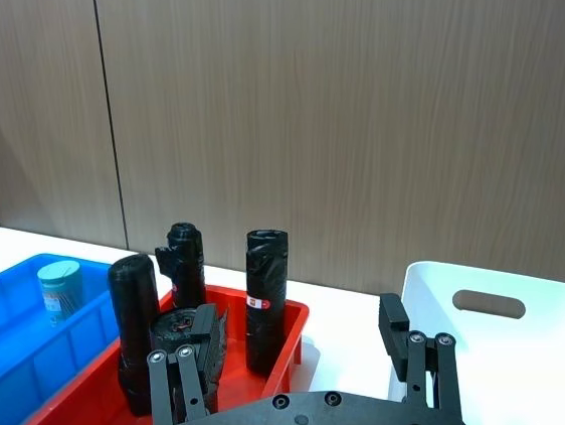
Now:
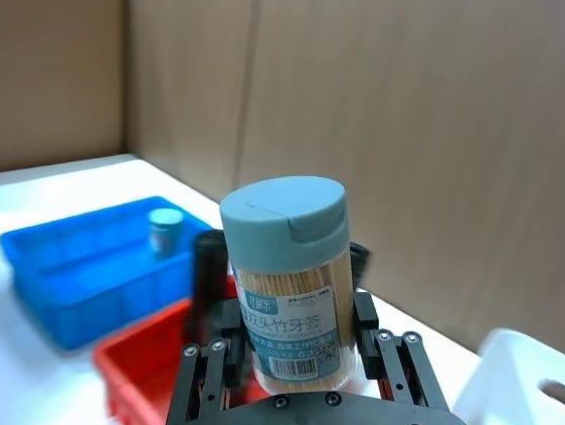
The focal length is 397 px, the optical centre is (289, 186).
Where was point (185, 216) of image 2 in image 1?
[81, 263]
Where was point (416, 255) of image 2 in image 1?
[323, 230]
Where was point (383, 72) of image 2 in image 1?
[248, 70]
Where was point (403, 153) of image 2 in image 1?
[286, 141]
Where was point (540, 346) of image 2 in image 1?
[444, 266]
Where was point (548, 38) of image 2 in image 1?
[377, 15]
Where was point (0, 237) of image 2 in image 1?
out of view
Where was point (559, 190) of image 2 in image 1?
[420, 137]
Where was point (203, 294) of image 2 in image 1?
[135, 324]
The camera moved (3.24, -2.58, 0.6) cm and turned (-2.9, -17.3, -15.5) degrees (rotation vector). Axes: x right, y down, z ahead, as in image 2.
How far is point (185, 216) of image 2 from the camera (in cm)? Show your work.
In image 1: (81, 263)
Lens distortion: small
With the camera's turn undone = (81, 263) rotated by (2.9, 17.3, 15.5) degrees = (207, 199)
Shift in x = 207 - 185 = 22 px
Pixels from centre = 207 - 289 = -82 px
Depth = (focal length · move right - pixels from centre · move ahead) / shift = (397 · 3.24 - (-82) · 0.6) / 22 = (1286.28 - (-49.2)) / 22 = 1335.48 / 22 = 60.7 cm
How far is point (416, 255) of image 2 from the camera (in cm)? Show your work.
In image 1: (323, 230)
Lens distortion: small
With the camera's turn undone = (323, 230) rotated by (2.9, 17.3, 15.5) degrees = (437, 237)
Shift in x = 437 - 416 = 21 px
Pixels from centre = 437 - 289 = 148 px
Depth = (focal length · move right - pixels from centre · move ahead) / shift = (397 · 3.24 - 148 · 0.6) / 21 = (1286.28 - 88.8) / 21 = 1197.48 / 21 = 57.0 cm
